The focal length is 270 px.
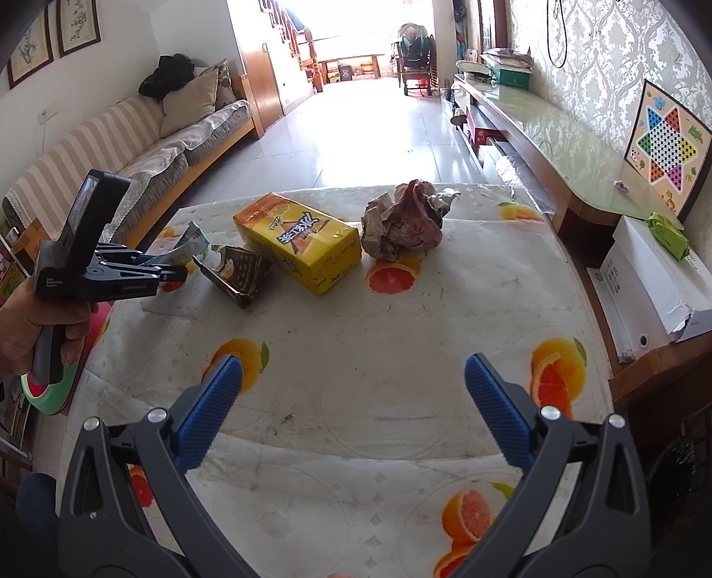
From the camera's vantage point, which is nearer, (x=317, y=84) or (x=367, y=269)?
(x=367, y=269)

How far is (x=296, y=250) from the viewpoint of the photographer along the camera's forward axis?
0.691 ft

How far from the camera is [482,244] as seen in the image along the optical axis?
23.8 cm

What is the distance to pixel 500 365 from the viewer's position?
0.162m

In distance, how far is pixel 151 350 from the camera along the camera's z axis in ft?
0.680

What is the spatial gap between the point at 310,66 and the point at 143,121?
251.6cm

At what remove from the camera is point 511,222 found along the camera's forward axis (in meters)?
0.252

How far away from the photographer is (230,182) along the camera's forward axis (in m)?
1.447

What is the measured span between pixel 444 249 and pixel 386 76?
453.6 centimetres

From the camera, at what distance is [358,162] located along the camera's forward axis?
53.05 inches

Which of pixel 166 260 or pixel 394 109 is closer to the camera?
pixel 166 260

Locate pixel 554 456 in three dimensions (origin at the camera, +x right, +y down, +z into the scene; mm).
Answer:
(50, 45, 43)

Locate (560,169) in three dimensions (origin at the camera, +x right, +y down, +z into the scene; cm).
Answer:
(42.5, -22.5, 41.2)

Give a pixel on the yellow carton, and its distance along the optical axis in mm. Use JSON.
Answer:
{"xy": [298, 242], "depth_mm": 217}

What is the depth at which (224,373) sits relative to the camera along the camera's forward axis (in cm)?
9.0

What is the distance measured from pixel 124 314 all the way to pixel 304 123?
2269 mm

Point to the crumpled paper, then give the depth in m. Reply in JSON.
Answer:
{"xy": [403, 225], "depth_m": 0.227}

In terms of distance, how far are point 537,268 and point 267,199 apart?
277 mm

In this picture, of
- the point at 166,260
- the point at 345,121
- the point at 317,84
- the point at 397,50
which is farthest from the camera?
the point at 317,84
